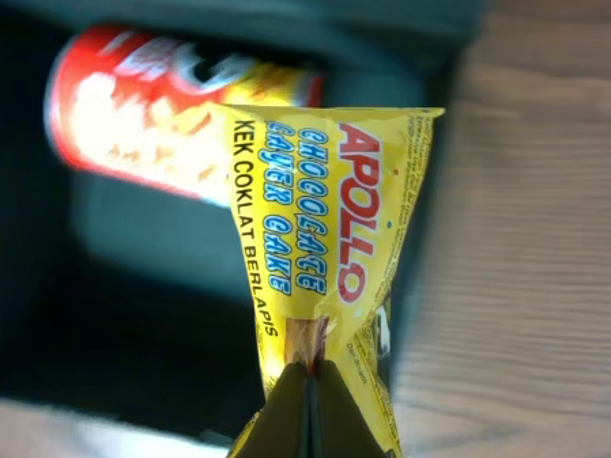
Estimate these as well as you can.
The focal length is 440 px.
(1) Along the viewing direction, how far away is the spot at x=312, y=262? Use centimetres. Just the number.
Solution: 9.8
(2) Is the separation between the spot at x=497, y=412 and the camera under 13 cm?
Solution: No
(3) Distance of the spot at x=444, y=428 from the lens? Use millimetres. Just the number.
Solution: 266
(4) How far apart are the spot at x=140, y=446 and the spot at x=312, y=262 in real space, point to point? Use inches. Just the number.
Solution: 10.3
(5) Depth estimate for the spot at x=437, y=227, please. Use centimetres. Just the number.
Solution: 24.3
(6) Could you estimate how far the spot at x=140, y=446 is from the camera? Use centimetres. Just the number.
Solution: 29.2
